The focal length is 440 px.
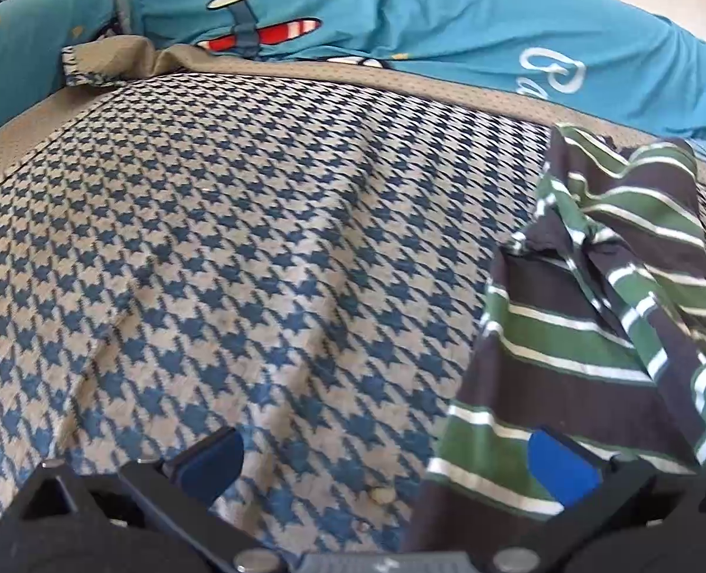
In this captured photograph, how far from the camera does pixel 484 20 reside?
1.384ft

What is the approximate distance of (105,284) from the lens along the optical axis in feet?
0.755

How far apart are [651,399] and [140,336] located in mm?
275

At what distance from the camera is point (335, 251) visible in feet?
0.843

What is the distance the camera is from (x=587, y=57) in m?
0.406

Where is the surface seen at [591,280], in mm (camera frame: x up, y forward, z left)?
(6, 238, -143)

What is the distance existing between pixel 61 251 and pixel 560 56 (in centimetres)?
52.0

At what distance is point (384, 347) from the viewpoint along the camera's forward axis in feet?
0.716

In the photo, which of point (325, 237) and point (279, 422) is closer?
point (279, 422)

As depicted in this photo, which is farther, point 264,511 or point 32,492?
point 264,511

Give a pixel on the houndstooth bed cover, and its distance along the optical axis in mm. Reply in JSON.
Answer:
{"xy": [235, 253], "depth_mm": 260}

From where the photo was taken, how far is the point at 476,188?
329 millimetres

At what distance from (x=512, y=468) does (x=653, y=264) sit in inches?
8.33

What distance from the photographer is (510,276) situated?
257 millimetres

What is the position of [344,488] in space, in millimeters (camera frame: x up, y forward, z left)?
(-81, 164, 4)

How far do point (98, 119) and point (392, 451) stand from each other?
433mm

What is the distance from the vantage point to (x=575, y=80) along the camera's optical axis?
424 mm

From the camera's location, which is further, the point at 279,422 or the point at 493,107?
the point at 493,107
